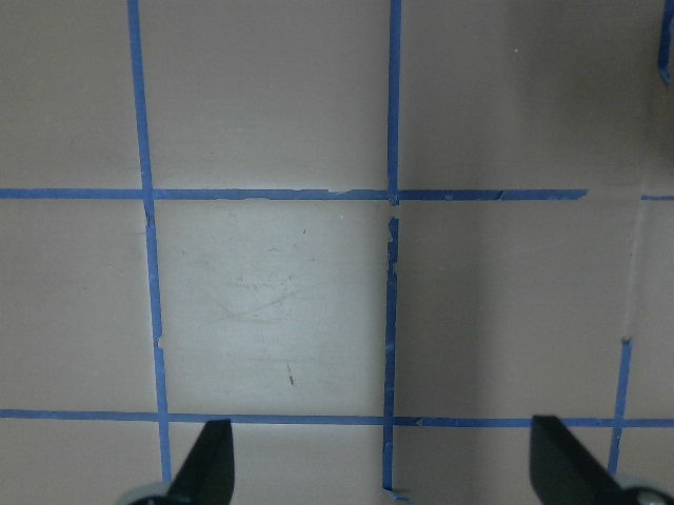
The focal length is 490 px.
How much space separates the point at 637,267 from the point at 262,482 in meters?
0.451

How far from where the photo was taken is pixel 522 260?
0.483 m

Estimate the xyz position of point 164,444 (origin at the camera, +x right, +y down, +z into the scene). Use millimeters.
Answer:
(-191, 208, 533)

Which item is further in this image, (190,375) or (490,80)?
(190,375)

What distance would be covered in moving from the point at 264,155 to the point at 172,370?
0.809 ft

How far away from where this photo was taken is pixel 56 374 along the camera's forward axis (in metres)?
0.519

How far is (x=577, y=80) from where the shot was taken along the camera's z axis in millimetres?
449

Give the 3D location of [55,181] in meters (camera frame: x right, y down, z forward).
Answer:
(-0.280, -0.072, 0.479)

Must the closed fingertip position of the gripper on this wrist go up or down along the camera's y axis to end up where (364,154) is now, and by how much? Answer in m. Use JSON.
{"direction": "up", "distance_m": 0.154}

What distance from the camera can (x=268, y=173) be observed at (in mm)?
473

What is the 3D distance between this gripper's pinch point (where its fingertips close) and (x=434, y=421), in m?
0.388

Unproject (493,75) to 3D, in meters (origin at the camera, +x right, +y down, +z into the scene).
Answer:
(0.141, -0.165, 0.450)

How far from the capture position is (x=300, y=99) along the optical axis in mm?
458

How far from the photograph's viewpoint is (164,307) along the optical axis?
502 mm

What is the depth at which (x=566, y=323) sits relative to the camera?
0.494m

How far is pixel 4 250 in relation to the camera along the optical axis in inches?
19.46

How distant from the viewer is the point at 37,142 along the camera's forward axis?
472 millimetres

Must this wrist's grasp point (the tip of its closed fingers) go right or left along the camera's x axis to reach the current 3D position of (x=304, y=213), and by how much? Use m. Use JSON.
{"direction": "left", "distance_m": 0.047}

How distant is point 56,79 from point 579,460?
51.9 centimetres

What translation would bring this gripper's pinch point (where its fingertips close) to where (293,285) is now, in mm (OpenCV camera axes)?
(-59, -26, 334)

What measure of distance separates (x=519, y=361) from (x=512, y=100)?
260 millimetres

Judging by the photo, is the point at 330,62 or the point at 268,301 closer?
the point at 330,62

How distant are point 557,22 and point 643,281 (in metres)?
0.262

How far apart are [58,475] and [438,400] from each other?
430 mm

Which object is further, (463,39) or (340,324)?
(340,324)
